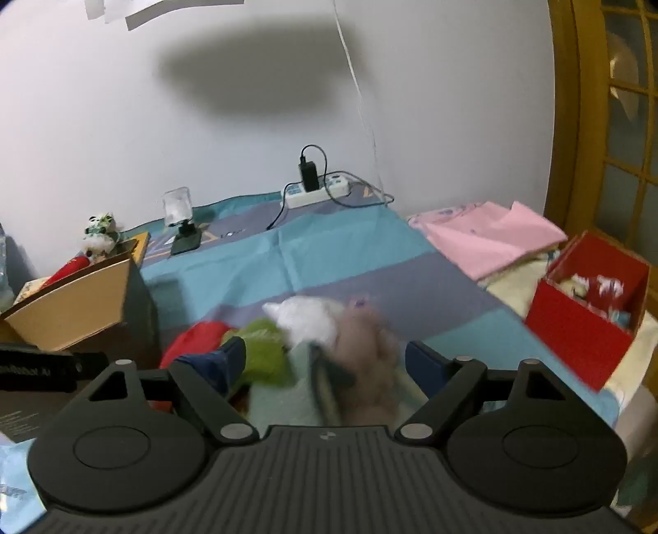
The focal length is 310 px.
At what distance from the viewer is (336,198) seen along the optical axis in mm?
702

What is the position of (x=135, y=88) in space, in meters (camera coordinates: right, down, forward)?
(-0.453, -0.424, 0.512)

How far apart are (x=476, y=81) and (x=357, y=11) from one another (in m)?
0.422

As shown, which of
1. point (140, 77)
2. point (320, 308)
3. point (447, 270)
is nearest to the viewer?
point (320, 308)

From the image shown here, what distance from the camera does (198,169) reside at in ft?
2.205

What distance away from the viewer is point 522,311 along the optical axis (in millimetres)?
478

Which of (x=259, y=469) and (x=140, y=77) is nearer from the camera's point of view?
(x=259, y=469)

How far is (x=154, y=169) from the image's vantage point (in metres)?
0.632

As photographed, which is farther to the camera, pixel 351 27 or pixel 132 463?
pixel 351 27

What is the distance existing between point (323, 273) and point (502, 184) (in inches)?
33.97

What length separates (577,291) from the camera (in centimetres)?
40.1

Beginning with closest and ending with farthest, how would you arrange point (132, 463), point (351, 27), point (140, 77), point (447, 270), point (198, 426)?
point (132, 463) < point (198, 426) < point (447, 270) < point (140, 77) < point (351, 27)

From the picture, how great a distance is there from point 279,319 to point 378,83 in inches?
26.74

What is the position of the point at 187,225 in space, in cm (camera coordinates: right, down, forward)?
(-33.3, -10.5, 65.9)

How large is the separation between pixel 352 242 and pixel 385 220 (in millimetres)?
99

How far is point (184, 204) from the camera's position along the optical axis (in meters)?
0.607

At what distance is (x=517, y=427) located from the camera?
5.5cm

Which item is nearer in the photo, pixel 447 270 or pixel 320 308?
pixel 320 308

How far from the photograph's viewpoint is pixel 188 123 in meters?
0.607

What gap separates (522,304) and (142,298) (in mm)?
624

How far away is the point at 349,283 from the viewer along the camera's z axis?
1.427 feet

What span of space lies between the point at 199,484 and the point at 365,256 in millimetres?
460

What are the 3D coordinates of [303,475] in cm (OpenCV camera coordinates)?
(-0.5, 3.9, 4.8)
